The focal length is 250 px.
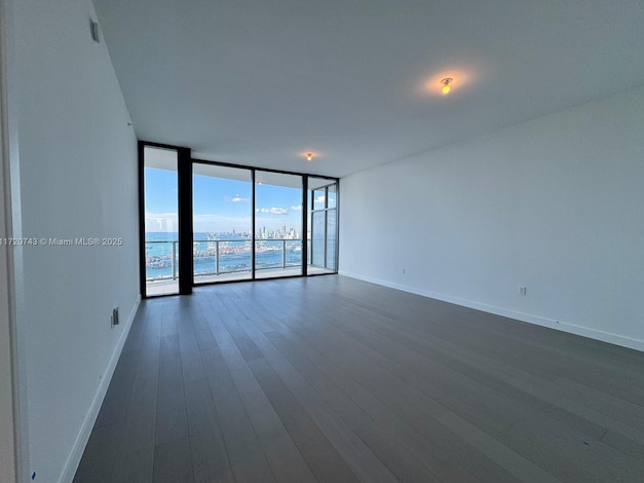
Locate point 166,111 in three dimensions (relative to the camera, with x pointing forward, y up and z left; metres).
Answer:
(3.04, 1.59, 1.90)

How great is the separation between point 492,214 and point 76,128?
4500 mm

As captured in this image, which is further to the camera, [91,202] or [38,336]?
[91,202]

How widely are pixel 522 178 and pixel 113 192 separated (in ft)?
15.5

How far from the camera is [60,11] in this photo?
1165 mm

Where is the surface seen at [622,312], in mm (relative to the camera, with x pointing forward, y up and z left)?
(2636, -745, -3140)

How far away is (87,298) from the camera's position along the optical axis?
149 centimetres

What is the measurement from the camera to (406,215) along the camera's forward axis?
5.01 m

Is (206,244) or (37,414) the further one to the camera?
(206,244)

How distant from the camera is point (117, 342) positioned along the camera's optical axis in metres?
2.19

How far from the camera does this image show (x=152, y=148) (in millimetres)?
4249

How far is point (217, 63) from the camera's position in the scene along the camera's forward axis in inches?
85.5

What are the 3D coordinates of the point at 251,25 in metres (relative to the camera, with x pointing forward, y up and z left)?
(1.79, 1.55, 0.51)

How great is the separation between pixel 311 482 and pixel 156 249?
4.57 meters

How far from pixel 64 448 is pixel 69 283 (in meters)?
0.73

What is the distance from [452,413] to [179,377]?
1961mm

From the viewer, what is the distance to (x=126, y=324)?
2.71 m

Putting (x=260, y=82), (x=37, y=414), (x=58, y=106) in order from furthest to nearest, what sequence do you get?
(x=260, y=82), (x=58, y=106), (x=37, y=414)

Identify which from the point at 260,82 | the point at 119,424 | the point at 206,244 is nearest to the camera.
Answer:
the point at 119,424

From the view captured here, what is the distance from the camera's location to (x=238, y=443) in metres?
1.34

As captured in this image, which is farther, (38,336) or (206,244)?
(206,244)

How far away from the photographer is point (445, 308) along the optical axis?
12.6 feet

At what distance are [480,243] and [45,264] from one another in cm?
453
